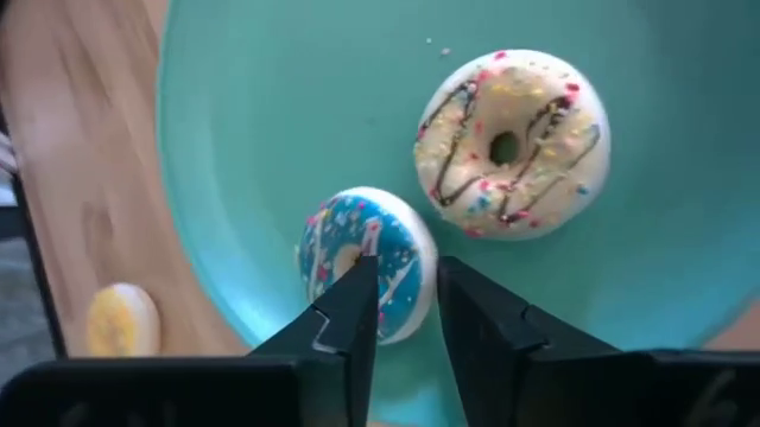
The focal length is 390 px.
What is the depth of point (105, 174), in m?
0.23
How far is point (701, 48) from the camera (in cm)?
8.4
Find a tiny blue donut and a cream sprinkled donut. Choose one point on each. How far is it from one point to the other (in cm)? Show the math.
Tiny blue donut: pixel (398, 250), depth ~ 11.0 cm
Cream sprinkled donut: pixel (513, 142), depth ~ 9.5 cm
Gap in the image plane ~ 3.9 cm
Depth gap = 11.0 - 9.5 = 1.5 cm
Total distance = sqrt(gap in the image plane**2 + depth gap**2) = sqrt(3.9**2 + 1.5**2) = 4.2 cm
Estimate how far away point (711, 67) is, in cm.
8.2
